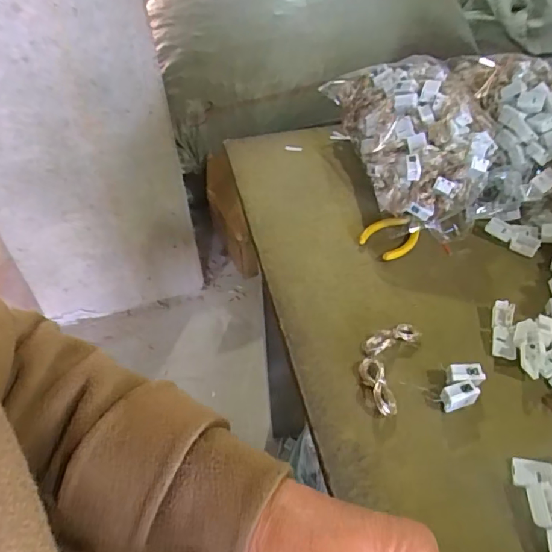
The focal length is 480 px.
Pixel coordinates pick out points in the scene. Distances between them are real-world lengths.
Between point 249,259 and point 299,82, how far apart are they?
51.0 cm

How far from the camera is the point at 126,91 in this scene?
3.011 ft

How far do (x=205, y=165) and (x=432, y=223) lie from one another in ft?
3.087

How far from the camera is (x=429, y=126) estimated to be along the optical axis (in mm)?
507

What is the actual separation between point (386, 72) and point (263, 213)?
0.741 ft

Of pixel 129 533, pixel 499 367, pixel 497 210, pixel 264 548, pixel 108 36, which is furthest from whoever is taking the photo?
pixel 108 36

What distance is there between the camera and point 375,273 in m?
0.474

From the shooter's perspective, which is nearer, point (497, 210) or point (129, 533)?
point (129, 533)

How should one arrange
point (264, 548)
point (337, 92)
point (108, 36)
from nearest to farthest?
point (264, 548)
point (337, 92)
point (108, 36)

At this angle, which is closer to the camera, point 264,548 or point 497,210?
point 264,548

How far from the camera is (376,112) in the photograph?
0.545 metres

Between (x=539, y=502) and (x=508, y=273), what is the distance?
0.219 meters

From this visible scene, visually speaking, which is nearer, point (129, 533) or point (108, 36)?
point (129, 533)

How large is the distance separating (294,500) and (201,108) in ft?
3.818

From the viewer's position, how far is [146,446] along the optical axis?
24.6 cm

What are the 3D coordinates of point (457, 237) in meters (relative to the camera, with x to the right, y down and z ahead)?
(0.193, -0.041, 0.508)

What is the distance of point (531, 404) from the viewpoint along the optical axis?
0.374 m

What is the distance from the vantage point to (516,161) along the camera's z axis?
0.507m

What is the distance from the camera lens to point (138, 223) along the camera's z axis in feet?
3.790

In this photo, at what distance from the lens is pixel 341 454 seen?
0.352 m

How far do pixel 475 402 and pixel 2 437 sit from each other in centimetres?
33.4

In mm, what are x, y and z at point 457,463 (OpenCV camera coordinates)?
(131, 135, 344)

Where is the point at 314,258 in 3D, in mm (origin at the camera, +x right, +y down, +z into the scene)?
(39, -18, 487)
